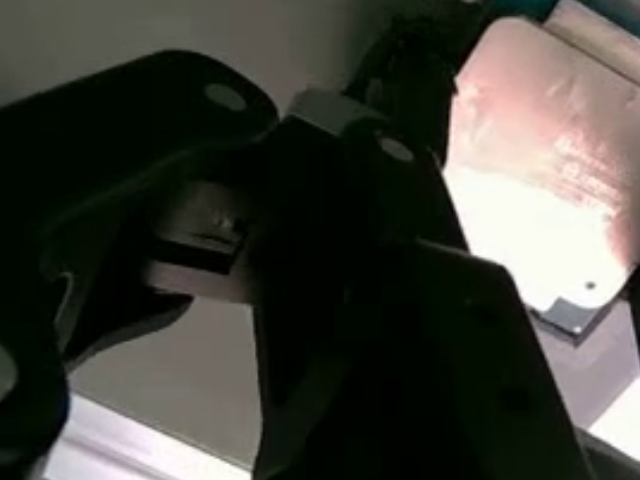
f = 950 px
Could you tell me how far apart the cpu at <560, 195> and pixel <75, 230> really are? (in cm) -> 8.0
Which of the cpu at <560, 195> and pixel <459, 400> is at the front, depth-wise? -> pixel <459, 400>
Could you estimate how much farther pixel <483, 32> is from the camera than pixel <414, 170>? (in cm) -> 2.2
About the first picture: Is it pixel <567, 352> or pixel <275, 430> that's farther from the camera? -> pixel <567, 352>
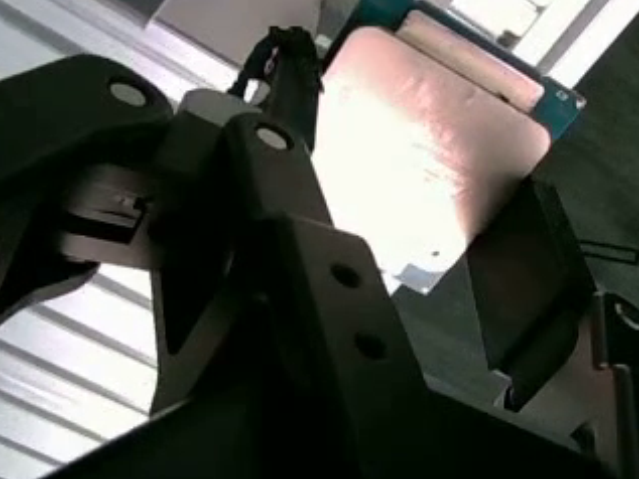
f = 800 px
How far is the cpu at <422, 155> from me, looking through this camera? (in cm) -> 14.7
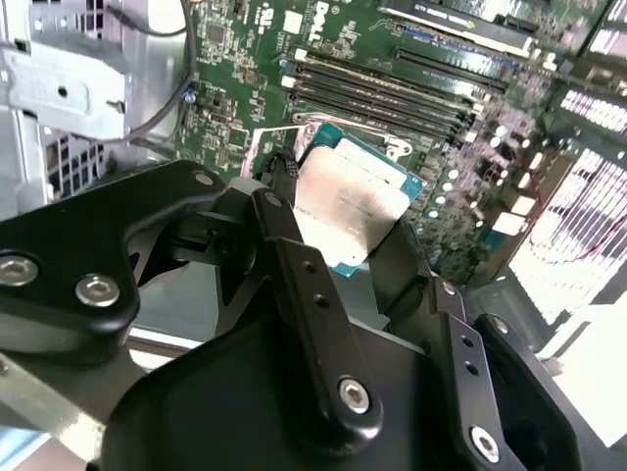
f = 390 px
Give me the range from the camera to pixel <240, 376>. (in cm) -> 6.6
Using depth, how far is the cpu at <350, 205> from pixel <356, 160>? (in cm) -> 1.8
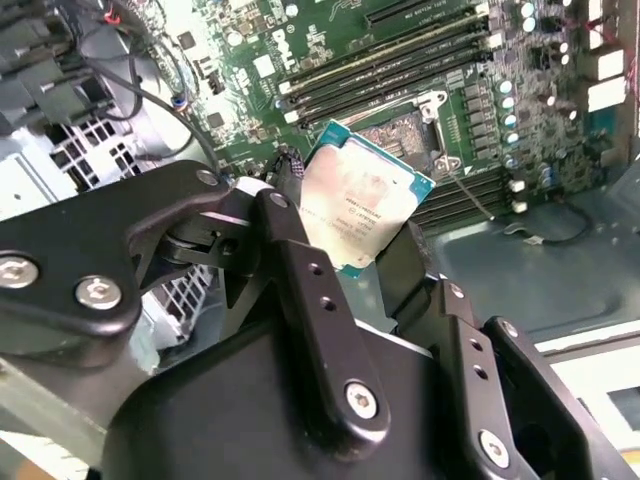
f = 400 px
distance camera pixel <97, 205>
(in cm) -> 8.0
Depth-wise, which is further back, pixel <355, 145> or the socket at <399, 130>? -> socket at <399, 130>
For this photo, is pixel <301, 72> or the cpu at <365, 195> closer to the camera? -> cpu at <365, 195>
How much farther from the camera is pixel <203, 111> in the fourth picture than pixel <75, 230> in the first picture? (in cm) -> 21.7
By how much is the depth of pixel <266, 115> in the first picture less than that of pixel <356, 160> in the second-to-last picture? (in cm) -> 3.1
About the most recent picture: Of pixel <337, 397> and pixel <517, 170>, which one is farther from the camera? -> pixel <517, 170>
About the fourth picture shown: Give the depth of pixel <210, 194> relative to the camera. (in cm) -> 10.3
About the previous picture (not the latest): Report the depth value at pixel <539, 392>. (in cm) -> 9.4
